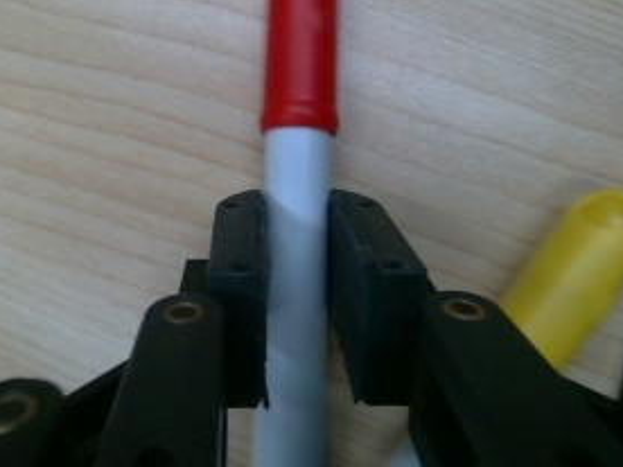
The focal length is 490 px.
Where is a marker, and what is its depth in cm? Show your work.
Position in the image: (299, 118)
Edges: (267, 195), (328, 197)
Apparent size = sqrt((328 - 267)^2 + (197 - 195)^2) = 61 px
Actual size ≈ 1.1 cm
Depth = focal length * actual size / apparent size = 490 * 1.1 / 61 = 8.8 cm
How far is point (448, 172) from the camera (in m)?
0.12
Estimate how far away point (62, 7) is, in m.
0.12
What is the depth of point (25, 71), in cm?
12.2
